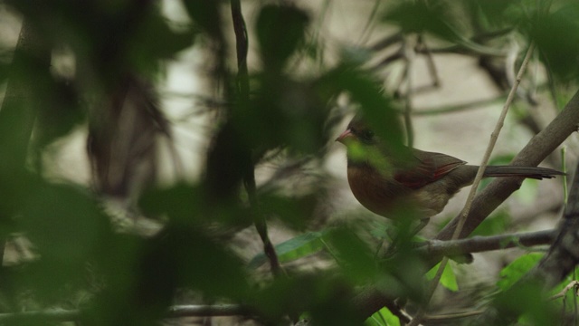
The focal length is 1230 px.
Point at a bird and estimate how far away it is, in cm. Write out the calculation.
Position in the image: (412, 174)
Edges: (348, 168), (564, 174)
Apparent size = sqrt((564 - 348)^2 + (174 - 168)^2) = 216 px
Real size ≈ 19.8 cm
Depth = focal length * real size / apparent size = 1230 * 19.8 / 216 = 112.8 cm
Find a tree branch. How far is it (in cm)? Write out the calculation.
Position in the image: (486, 243)
Edges: (417, 250), (555, 235)
Apparent size = sqrt((555 - 417)^2 + (250 - 235)^2) = 139 px
Real size ≈ 10.0 cm
Depth = focal length * real size / apparent size = 1230 * 10.0 / 139 = 88.5 cm
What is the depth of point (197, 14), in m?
0.731
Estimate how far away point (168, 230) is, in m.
0.685
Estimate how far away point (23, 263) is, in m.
0.677
